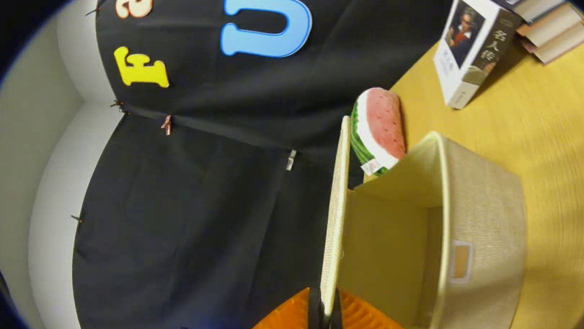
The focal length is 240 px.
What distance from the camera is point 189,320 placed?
77.7 cm

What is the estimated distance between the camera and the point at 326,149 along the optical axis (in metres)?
1.114

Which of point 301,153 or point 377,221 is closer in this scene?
point 377,221

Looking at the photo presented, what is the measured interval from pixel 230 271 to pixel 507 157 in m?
1.041

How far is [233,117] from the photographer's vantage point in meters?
1.063

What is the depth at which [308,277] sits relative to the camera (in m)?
0.905

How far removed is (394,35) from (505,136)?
0.496 metres

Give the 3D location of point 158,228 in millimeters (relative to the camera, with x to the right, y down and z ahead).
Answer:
(-646, 316, 957)

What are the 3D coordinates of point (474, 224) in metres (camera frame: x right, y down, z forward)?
(0.153, 0.054, 0.150)

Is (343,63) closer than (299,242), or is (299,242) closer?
(343,63)

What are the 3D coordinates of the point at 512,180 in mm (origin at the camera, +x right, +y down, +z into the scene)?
(264, 11, 194)

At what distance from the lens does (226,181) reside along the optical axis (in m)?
1.075

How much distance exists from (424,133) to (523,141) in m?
0.275

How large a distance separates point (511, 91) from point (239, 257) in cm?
108.7

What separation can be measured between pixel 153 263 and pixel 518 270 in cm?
123.4

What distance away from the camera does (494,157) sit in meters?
0.267

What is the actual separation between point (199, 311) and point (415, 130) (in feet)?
3.775

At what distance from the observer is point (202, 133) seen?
117.3 cm

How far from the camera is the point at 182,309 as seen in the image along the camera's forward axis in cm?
79.7

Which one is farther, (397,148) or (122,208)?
(122,208)

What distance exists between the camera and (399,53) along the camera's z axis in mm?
605

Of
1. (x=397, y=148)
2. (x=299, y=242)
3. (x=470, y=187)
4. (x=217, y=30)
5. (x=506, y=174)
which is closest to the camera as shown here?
(x=470, y=187)

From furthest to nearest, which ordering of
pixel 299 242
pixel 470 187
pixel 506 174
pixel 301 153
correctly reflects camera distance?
1. pixel 301 153
2. pixel 299 242
3. pixel 506 174
4. pixel 470 187
